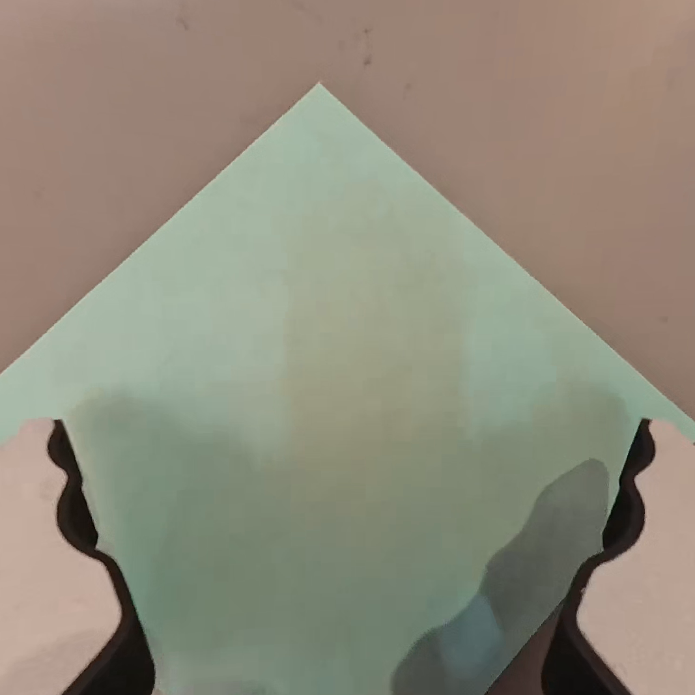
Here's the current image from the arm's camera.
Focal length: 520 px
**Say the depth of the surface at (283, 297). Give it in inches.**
Its depth is about 6.1 inches.

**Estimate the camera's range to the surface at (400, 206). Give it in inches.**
About 6.5 inches from the camera.

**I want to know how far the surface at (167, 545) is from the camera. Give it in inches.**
Looks like 5.2 inches.

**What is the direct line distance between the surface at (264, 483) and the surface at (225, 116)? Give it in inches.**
About 4.3 inches.

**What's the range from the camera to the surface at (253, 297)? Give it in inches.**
6.1 inches from the camera.

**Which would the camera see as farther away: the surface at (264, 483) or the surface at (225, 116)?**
I'd go with the surface at (225, 116).

